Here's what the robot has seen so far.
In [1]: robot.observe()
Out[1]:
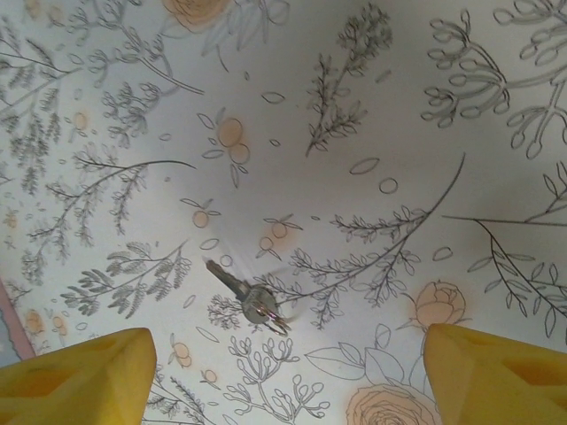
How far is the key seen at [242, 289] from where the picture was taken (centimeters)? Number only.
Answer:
16
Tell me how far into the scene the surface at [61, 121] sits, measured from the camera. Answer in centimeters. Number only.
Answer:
19
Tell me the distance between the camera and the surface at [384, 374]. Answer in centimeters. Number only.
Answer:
14
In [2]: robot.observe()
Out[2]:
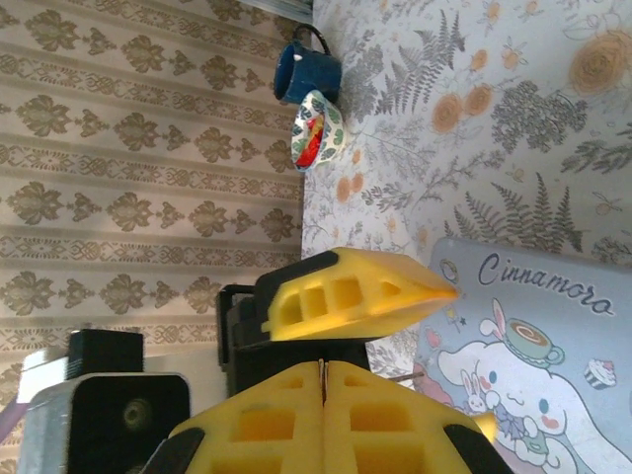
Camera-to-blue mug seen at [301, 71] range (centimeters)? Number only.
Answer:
58
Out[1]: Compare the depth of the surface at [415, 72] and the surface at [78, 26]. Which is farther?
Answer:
surface at [78, 26]
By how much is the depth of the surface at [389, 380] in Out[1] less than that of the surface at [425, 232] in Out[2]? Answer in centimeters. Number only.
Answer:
28
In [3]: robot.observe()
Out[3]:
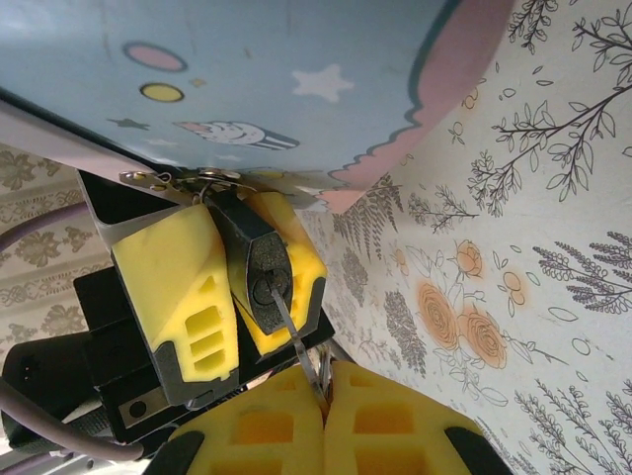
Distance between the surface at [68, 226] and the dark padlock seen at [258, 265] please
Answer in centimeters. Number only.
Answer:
74
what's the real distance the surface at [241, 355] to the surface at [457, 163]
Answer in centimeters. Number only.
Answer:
12
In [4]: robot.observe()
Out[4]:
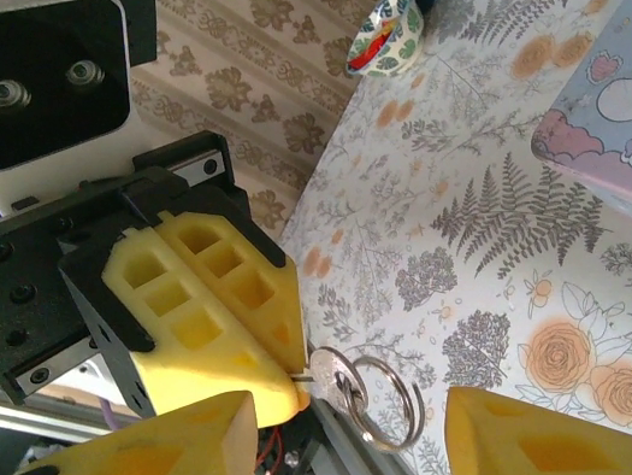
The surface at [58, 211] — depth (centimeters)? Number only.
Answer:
14
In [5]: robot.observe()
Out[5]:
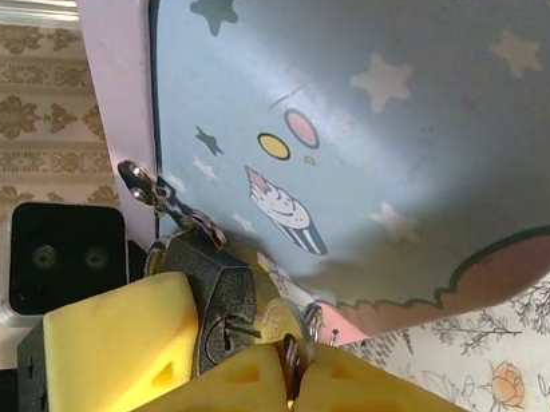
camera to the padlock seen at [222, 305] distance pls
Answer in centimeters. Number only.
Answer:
11
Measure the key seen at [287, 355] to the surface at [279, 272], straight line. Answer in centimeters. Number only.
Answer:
3
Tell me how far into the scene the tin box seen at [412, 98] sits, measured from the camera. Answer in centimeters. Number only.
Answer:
6
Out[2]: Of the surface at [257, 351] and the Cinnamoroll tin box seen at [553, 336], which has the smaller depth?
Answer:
surface at [257, 351]
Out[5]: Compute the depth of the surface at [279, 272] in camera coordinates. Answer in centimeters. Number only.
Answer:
11
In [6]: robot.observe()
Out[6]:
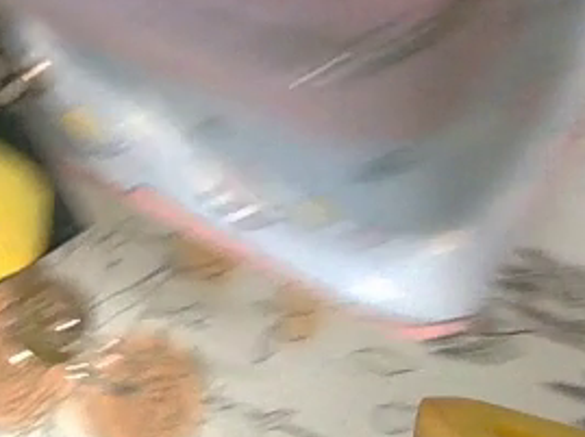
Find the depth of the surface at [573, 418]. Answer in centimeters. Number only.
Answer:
17
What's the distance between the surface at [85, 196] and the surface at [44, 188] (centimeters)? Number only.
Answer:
7
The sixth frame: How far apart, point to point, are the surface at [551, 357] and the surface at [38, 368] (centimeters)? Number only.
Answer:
12
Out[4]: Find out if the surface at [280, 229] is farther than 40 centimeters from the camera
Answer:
yes
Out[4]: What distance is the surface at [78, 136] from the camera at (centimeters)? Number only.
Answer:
13
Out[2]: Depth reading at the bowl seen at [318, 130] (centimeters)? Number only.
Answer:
56
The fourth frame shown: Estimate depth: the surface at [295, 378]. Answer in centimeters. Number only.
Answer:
12
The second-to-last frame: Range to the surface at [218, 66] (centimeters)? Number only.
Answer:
7
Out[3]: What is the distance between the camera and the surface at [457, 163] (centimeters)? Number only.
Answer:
16
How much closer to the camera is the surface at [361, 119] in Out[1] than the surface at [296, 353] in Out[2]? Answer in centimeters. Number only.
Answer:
4
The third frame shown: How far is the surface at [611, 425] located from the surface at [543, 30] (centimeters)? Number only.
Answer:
12
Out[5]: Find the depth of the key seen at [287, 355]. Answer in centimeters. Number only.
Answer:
9
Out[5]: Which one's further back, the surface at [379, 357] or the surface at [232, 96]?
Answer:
surface at [379, 357]
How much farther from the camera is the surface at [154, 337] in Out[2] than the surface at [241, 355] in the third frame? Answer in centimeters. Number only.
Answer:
52
